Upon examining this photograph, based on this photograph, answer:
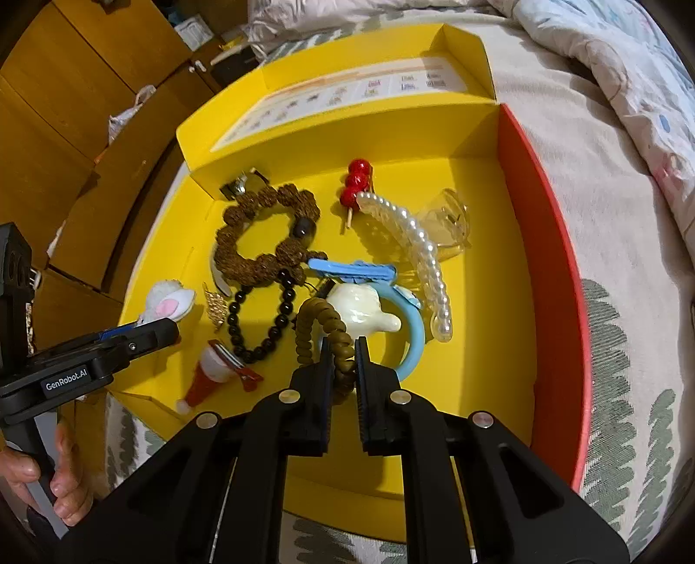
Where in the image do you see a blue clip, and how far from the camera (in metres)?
(352, 270), 0.167 metres

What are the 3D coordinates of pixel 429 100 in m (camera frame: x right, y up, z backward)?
(0.068, 0.140, -0.170)

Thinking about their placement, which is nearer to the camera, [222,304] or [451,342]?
[451,342]

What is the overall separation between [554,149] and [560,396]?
0.213 m

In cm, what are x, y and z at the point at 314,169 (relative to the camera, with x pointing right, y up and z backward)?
(-2.8, 10.6, -24.4)

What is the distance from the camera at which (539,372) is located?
10.9cm

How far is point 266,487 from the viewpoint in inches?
1.65

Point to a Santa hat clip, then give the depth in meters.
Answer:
(208, 377), 0.159 meters

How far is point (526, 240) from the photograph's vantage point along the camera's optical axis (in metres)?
0.141

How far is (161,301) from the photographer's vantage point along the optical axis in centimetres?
16.2

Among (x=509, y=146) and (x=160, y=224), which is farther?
(x=160, y=224)

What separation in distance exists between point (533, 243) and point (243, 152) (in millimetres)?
259

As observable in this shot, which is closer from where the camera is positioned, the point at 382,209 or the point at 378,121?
the point at 382,209

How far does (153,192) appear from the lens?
81.8 centimetres

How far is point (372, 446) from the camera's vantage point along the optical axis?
63 mm

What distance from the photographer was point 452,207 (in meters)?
0.140

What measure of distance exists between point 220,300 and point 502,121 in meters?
0.270

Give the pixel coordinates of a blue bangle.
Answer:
(414,342)

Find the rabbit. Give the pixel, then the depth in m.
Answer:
[167, 301], 0.162 m

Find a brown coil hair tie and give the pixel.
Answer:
(307, 322)

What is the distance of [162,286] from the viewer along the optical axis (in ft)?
0.556
